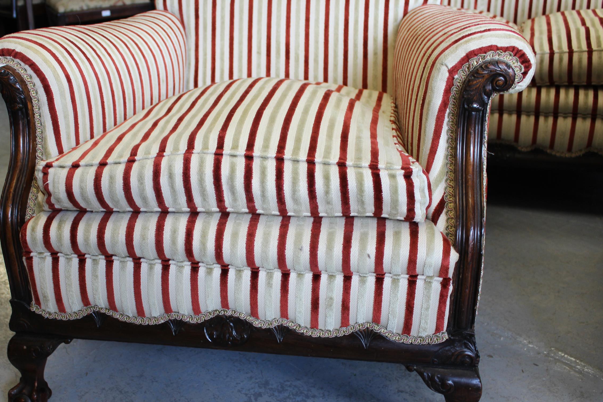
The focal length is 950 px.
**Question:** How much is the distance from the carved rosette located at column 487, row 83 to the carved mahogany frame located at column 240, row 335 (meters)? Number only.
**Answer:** 0.492

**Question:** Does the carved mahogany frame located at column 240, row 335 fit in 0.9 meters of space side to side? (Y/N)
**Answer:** Y

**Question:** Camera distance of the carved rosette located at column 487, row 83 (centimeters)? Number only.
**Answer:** 126.4

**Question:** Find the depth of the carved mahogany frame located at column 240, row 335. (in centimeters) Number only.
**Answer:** 137.1

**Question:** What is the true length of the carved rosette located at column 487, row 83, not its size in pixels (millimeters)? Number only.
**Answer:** 82

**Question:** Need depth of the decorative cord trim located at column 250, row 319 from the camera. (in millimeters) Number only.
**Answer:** 1353

